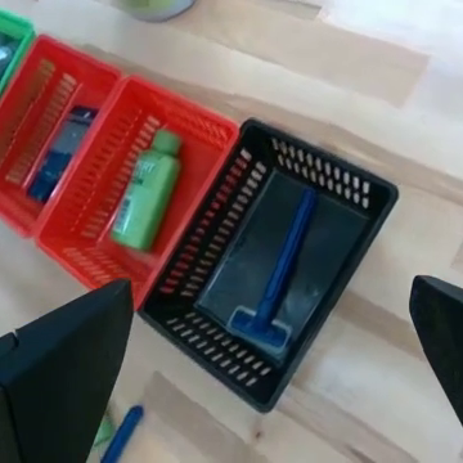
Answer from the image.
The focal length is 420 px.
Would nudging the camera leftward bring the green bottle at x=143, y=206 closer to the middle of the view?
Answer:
yes
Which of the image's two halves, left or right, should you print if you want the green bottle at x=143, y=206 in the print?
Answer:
left
